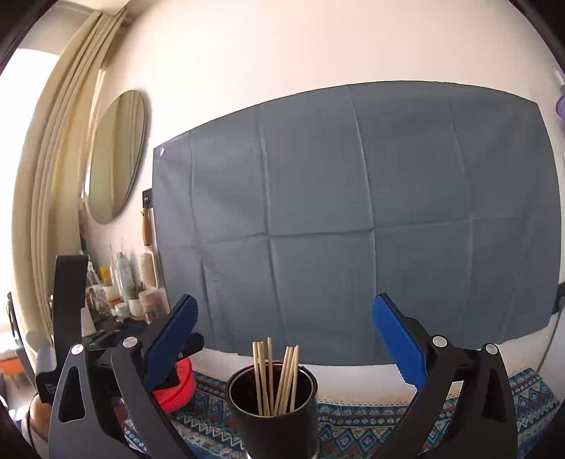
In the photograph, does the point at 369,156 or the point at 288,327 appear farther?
the point at 288,327

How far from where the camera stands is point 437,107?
0.989 ft

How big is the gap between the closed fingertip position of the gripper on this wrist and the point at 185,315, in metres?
0.061

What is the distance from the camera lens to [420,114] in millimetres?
319

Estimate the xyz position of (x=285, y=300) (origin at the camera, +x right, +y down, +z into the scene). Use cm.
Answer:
(0.7, 13.9, 44.8)

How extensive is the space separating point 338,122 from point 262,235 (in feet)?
0.922

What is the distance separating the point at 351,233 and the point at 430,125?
0.922 ft

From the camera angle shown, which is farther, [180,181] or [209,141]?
[180,181]

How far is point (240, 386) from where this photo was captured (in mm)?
223

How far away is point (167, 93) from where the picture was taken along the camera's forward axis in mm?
539

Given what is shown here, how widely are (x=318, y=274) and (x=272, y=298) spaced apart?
11.9cm

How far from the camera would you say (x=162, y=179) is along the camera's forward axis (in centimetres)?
55.8

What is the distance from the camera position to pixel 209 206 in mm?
499

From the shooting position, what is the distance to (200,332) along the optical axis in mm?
555

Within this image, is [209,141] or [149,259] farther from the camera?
[149,259]

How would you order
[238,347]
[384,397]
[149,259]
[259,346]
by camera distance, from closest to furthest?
[259,346], [384,397], [238,347], [149,259]

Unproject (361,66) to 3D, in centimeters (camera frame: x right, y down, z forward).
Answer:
(17.4, -37.0, 34.5)

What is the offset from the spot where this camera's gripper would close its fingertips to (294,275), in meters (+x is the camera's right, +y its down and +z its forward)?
(0.024, 0.046, 0.306)

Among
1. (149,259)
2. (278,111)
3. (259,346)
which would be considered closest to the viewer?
(259,346)

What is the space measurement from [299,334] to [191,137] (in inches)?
22.31

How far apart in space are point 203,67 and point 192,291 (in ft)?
2.191

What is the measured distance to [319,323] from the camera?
42.7cm

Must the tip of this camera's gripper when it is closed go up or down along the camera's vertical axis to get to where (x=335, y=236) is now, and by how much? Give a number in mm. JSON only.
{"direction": "up", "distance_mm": 34}

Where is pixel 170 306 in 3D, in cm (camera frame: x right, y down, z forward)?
(-35.3, 22.6, 59.5)

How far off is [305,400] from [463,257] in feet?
1.233

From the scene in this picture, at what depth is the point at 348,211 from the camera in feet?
1.281

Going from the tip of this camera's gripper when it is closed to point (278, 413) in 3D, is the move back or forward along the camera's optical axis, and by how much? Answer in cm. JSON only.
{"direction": "forward", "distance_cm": 7.8}
